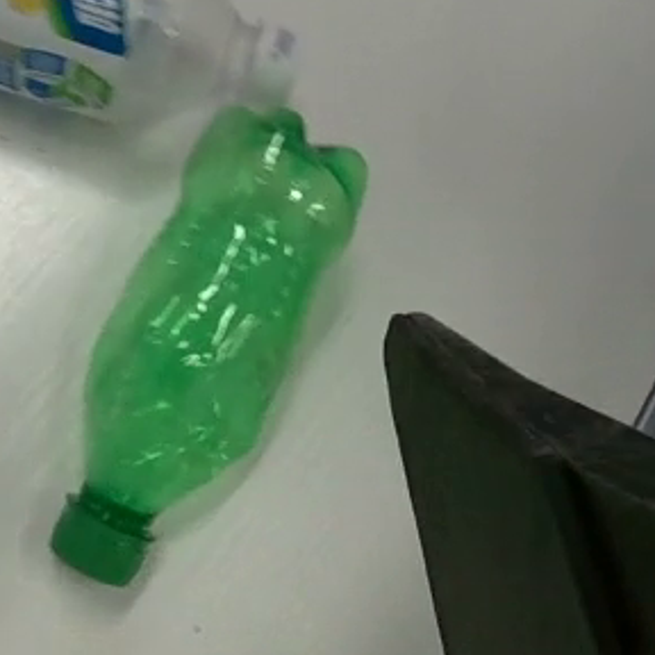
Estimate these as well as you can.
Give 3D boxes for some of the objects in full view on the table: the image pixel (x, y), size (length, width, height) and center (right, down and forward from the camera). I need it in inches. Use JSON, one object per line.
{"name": "green plastic bottle", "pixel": [187, 367], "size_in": [5.9, 2.3, 2.4], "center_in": [-1.7, 0.3, 11.5]}

